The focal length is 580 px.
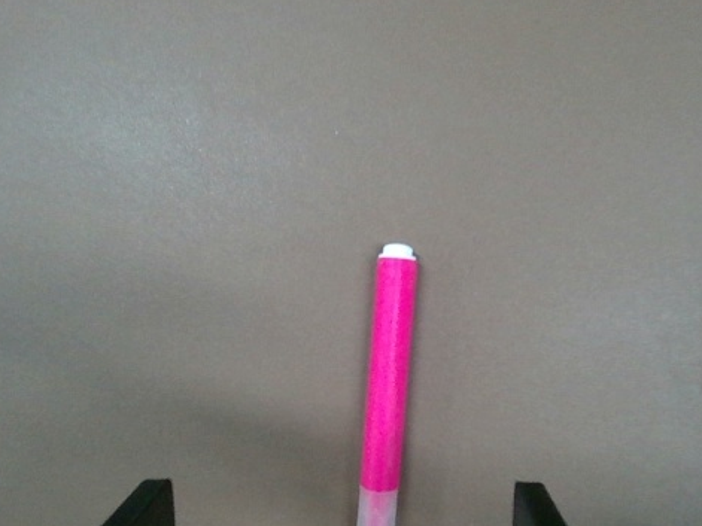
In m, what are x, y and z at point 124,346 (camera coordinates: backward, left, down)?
(-0.252, 0.098, 0.036)

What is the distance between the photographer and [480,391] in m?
0.23

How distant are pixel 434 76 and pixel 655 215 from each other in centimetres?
10.7

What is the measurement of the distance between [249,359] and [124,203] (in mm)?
89

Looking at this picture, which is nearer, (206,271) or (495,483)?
(495,483)

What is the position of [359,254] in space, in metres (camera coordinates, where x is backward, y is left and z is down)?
(-0.243, -0.004, -0.003)

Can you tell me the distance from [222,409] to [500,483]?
11.9 centimetres

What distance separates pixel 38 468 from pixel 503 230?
0.735 feet

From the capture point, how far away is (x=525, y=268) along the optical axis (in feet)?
0.76

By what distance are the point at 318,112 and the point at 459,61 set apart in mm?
63

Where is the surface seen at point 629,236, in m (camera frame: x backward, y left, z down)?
(-0.228, -0.113, -0.011)

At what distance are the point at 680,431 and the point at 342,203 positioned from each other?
0.17 m

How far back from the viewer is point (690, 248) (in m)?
0.23

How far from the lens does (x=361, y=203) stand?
0.803 feet

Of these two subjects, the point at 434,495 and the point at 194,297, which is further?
the point at 194,297

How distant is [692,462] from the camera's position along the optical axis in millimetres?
215

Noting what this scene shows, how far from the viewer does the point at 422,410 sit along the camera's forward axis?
0.23 m

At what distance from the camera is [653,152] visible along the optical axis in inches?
9.08

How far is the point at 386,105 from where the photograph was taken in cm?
24.8

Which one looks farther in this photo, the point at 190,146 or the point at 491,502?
the point at 190,146

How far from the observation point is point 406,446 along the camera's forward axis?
0.23m
